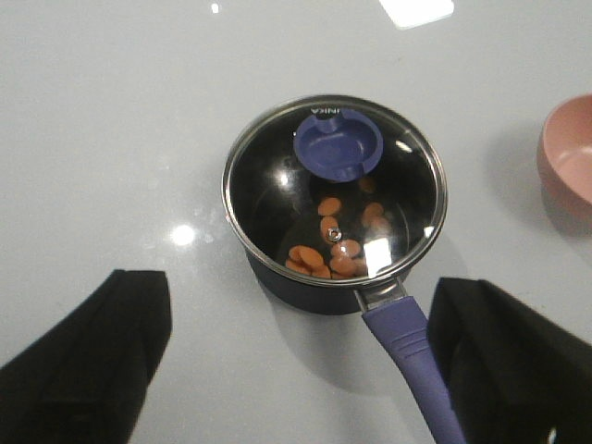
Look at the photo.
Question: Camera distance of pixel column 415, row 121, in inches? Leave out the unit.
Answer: 19.9

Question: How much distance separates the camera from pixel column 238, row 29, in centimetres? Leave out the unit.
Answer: 58.6

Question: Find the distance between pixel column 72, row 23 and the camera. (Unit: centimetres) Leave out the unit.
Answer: 59.5

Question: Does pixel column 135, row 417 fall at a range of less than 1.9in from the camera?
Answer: no

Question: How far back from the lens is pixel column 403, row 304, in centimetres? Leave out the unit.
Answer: 31.6

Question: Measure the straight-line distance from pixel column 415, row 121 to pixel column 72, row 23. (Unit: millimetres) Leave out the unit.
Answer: 456

